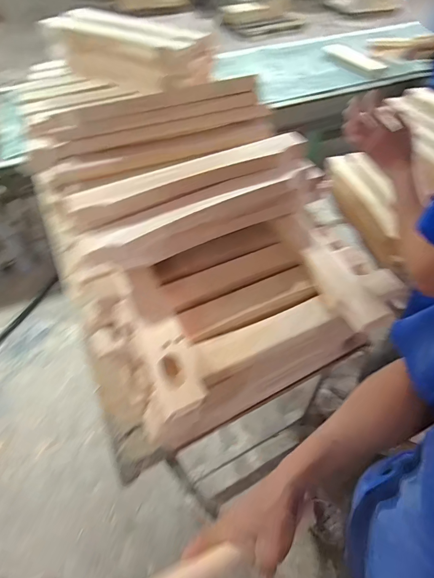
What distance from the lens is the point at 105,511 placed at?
47.67 inches

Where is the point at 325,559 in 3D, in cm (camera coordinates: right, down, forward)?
(36.5, 90.0, 113.7)

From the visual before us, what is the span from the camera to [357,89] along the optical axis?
192.8cm

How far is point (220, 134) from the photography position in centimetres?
79.7

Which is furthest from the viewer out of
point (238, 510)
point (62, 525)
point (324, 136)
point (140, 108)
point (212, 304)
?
point (324, 136)

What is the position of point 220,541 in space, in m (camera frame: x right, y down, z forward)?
(0.005, 0.307, 0.421)

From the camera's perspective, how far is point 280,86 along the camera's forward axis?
181.5 centimetres

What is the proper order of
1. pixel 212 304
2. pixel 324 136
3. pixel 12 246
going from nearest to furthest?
pixel 212 304
pixel 12 246
pixel 324 136

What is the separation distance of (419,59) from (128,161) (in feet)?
6.88

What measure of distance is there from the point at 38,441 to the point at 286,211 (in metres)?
1.40

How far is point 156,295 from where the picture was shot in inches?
24.91

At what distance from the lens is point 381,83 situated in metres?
1.94

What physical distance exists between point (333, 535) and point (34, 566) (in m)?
1.07

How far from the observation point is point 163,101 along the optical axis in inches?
29.04

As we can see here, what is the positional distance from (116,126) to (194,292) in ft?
1.47

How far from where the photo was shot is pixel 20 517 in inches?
52.40

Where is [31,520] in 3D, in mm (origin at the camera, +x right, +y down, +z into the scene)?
(-702, 880, 1339)

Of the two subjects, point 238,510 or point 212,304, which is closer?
point 238,510

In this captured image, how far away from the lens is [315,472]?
0.42m

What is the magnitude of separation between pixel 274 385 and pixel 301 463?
0.845ft

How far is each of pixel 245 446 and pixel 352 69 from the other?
2162mm

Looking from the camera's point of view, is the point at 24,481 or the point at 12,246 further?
the point at 12,246

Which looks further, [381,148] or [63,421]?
[63,421]
